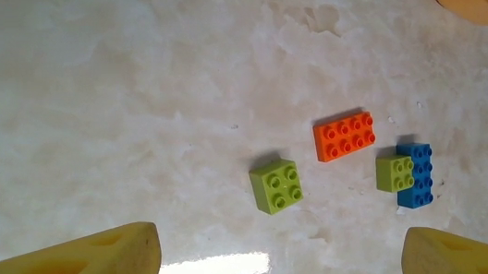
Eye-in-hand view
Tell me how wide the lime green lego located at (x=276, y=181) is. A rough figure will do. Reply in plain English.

It's about 3 cm across.

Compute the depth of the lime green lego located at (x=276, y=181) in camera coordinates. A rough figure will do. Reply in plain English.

27 cm, roughly.

